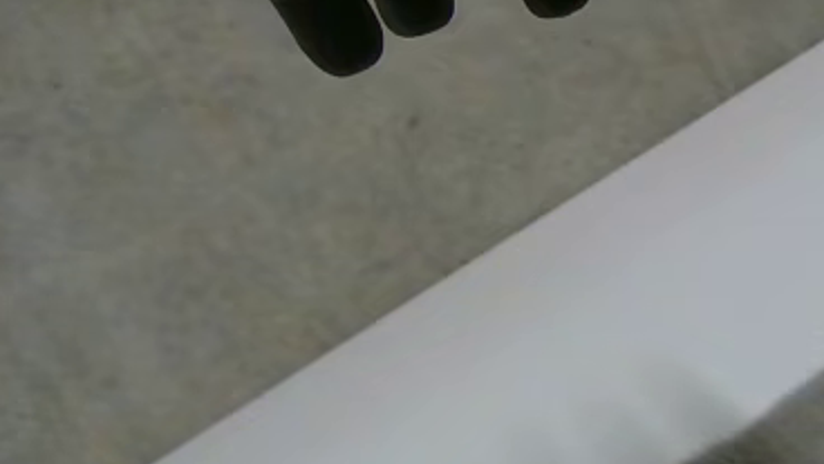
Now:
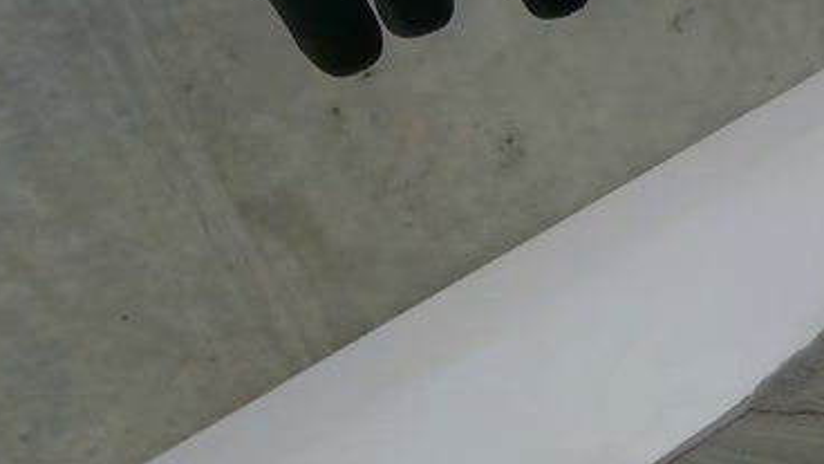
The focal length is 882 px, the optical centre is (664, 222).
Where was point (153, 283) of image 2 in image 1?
[607, 10]
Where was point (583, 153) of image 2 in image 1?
out of view
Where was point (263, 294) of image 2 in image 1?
[695, 23]
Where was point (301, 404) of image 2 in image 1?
[753, 117]
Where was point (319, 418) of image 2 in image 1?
[786, 122]
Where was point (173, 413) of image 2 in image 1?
[627, 131]
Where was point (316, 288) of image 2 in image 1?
[740, 18]
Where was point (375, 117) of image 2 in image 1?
out of view
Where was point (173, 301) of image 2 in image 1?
[624, 27]
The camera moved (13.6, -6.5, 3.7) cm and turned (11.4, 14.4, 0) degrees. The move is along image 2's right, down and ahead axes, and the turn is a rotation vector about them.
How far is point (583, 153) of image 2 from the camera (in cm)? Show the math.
Match in image 1: out of view, so can't triangulate
Estimated depth: about 74.4 cm
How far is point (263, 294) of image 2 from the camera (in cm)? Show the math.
Match in image 1: (695, 23)
Lens distortion: small
Corrected for the turn = (695, 23) rotated by (-11.4, -14.4, 0) degrees = (472, 200)
Shift in x = 472 - 263 = 209 px
Pixels from centre = 472 - 664 = -192 px
Depth = (focal length * move right - pixels from centre * move ahead) / shift = (882 * 13.6 - (-192) * 3.7) / 209 = (11995.2 - (-710.4)) / 209 = 12705.6 / 209 = 60.8 cm
